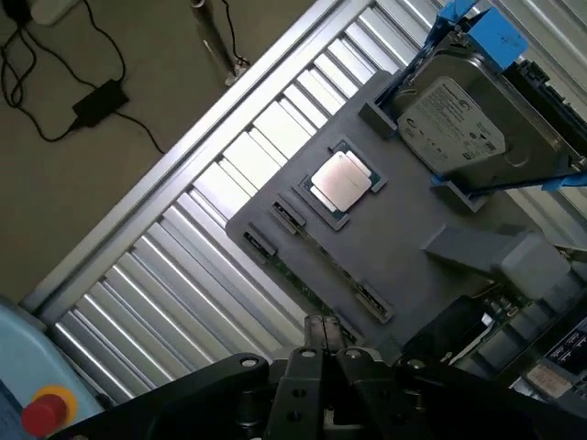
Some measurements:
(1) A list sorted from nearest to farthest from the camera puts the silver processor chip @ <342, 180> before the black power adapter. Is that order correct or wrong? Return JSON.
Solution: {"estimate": "correct"}
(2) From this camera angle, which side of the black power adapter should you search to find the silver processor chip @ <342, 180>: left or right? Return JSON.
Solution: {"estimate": "right"}
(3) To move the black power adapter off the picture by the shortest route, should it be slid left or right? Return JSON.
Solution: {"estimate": "left"}
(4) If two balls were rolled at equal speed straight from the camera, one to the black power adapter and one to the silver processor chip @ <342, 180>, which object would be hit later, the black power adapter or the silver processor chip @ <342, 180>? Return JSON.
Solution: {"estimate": "the black power adapter"}
